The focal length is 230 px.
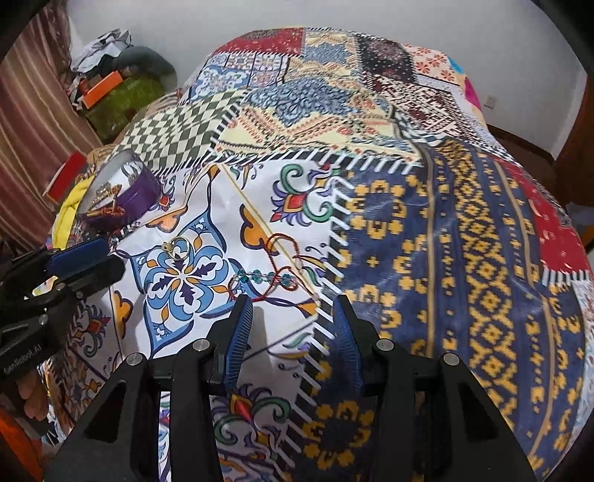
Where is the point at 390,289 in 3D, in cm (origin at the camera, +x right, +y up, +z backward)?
(6.2, -2.8, -13.1)

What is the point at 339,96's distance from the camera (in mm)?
231

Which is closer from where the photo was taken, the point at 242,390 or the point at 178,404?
the point at 178,404

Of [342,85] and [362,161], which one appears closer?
[362,161]

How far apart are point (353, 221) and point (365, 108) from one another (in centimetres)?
20.1

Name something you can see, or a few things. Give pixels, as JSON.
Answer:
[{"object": "cord bracelet", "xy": [273, 276]}]

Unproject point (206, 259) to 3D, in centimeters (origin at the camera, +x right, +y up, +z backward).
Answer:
(-6.1, -1.1, -16.1)

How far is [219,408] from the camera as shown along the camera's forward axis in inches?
4.01

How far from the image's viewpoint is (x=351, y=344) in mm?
80

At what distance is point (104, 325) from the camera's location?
0.434 ft

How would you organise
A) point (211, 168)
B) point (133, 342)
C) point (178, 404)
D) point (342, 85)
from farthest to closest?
1. point (342, 85)
2. point (211, 168)
3. point (133, 342)
4. point (178, 404)

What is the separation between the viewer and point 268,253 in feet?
0.50

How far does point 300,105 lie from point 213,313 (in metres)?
0.20

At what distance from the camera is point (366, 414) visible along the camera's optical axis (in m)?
0.09

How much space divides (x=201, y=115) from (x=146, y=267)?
0.18 m

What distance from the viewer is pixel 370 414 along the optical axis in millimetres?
86

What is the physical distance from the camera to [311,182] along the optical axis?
155 millimetres

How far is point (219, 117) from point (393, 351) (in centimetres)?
22.9
